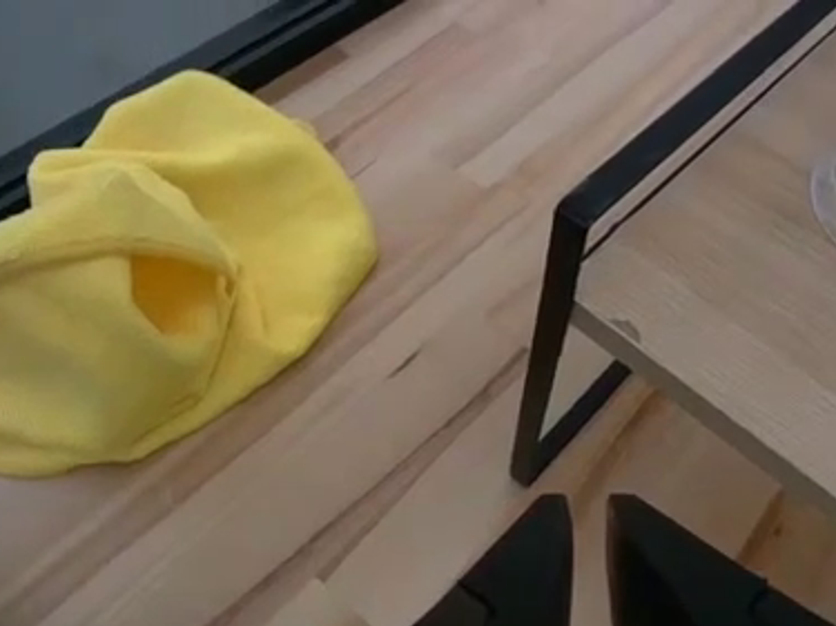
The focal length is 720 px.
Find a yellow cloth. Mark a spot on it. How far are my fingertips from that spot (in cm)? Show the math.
Where the fingertips would meet: at (591, 534), depth ≈ 11.0 cm
Yellow cloth: at (134, 299), depth ≈ 29.6 cm
Forward = object depth − fingertip depth = 29.6 − 11.0 = 18.6 cm
Right of the fingertips ≈ -17.1 cm
Down from the fingertips ≈ -6.4 cm
Straight-line distance = √(forward² + right² + down²) = √(18.6² + (-17.1)² + (-6.4)²) = 26.1 cm
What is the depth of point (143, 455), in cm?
33.5
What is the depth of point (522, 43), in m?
0.499
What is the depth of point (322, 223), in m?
0.391
